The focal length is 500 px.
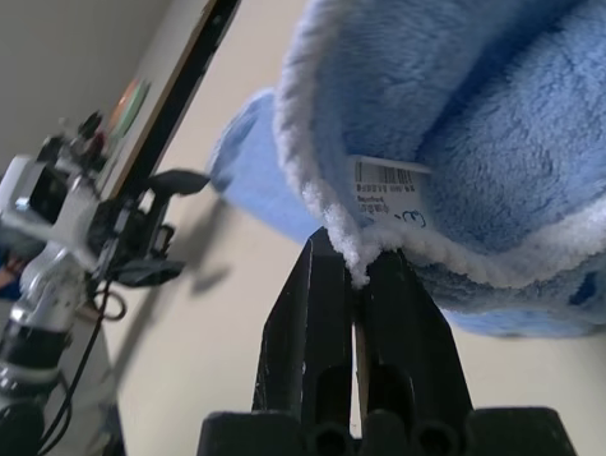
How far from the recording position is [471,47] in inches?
5.02

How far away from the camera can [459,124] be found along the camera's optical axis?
142 mm

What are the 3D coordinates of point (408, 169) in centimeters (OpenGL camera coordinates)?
(2.9, 1.6, -13.8)

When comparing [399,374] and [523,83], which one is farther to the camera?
[523,83]

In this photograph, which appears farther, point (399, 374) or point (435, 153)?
point (435, 153)

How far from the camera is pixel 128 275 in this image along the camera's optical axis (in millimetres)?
410

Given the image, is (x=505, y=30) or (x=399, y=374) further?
(x=505, y=30)

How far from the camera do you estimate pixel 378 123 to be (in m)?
0.13

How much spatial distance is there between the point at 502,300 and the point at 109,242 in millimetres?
339

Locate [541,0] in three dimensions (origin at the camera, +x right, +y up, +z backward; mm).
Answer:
(60, 57, -123)

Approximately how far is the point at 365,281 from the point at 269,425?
0.04m

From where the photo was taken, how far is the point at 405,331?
0.09 m

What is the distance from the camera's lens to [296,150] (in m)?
0.11

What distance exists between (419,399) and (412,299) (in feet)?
0.07

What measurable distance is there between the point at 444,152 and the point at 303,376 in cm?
8.8

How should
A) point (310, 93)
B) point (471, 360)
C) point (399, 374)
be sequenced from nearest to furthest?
point (399, 374), point (310, 93), point (471, 360)

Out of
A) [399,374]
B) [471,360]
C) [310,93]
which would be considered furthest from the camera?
[471,360]

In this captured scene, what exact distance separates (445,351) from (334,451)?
0.03 m

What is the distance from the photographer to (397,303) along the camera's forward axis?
0.09 metres

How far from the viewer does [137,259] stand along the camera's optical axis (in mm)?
404

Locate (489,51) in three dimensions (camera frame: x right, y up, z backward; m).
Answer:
(0.050, 0.047, -0.131)

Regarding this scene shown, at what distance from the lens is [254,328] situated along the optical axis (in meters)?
0.30

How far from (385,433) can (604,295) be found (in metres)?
0.11
